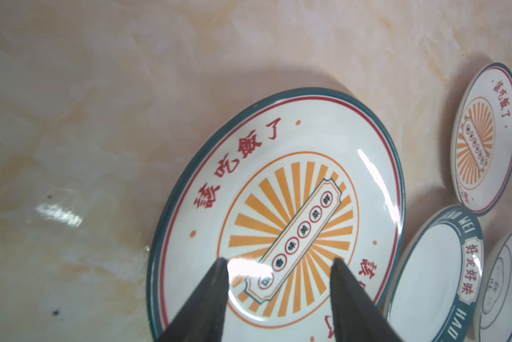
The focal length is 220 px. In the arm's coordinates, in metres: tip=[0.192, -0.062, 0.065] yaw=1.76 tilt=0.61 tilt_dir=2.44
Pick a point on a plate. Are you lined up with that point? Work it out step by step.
Plate: at (287, 195)
Where the gripper would land if lowered vertically: (233, 222)
Error right in the picture: about 0.040 m
Error up in the picture: about 0.010 m
Picture right, in the arm's axes = (cos(yaw), sin(yaw)) = (cos(1.76), sin(1.76)) = (-0.188, 0.982)
Picture up, in the arm's axes = (-sin(yaw), cos(yaw)) = (-0.982, -0.188)
Move = error right * picture right + error up * picture up = 0.040 * (-0.188, 0.982) + 0.010 * (-0.982, -0.188) = (-0.017, 0.037) m
New position = tip + move = (0.192, -0.062) + (-0.017, 0.037) = (0.175, -0.025) m
Distance to move = sqrt((-0.017)^2 + 0.037^2) = 0.041 m
Lined up (within 0.02 m)? 0.041 >= 0.02, so no
